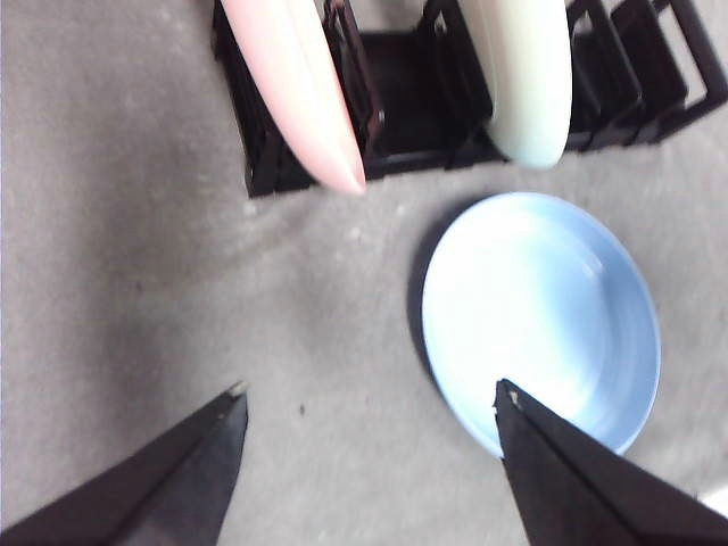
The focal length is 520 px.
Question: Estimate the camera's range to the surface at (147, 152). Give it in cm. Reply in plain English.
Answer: The distance from the camera to the surface at (147, 152) is 33.6 cm.

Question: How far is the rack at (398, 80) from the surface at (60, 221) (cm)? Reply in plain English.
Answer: The vector from the rack at (398, 80) to the surface at (60, 221) has a length of 26.0 cm.

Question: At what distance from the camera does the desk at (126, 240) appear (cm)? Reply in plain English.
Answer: The estimated depth of the desk at (126, 240) from the camera is 31.8 cm.

